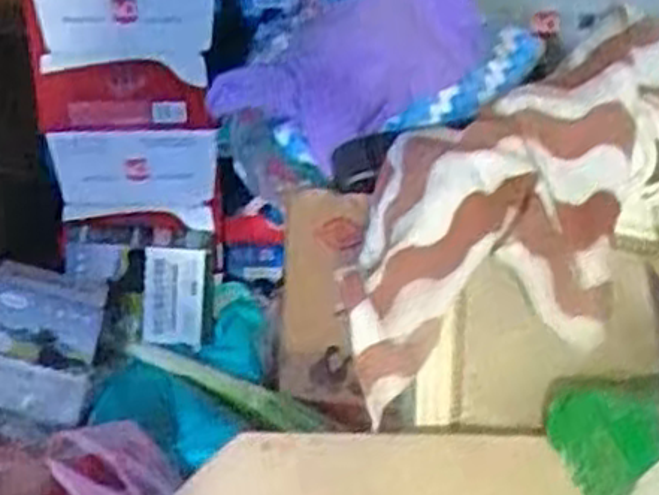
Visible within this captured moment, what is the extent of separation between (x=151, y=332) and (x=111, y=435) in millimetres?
286

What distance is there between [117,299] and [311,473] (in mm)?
716

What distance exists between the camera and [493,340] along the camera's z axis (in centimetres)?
85.5

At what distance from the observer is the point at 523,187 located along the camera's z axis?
0.81 m

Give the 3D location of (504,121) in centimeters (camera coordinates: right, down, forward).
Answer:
(13.3, -9.6, 80.6)

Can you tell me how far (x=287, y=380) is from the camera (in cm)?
141.7

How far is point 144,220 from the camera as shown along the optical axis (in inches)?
61.20

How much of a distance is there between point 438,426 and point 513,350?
9.3 centimetres

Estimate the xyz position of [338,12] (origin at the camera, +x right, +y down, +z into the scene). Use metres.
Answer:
(0.011, -0.285, 1.281)

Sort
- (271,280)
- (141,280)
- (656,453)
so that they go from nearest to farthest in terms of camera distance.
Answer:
1. (656,453)
2. (141,280)
3. (271,280)

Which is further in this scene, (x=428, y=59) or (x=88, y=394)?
(x=88, y=394)

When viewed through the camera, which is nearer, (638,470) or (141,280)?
(638,470)

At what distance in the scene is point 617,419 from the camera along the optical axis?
76.5 centimetres

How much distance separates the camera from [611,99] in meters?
0.81

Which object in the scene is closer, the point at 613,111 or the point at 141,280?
the point at 613,111

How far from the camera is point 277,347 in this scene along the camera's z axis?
1397 millimetres

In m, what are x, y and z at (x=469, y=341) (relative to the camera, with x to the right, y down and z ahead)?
(0.113, 0.076, 0.848)

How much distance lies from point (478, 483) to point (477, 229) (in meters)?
0.19

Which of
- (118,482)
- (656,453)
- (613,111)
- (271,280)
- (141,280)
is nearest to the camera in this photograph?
(656,453)

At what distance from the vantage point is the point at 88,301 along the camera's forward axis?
1.37 meters

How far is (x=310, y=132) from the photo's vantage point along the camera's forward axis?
50.42 inches

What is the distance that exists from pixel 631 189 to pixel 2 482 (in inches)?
33.69

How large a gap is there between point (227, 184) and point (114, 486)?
1.443ft
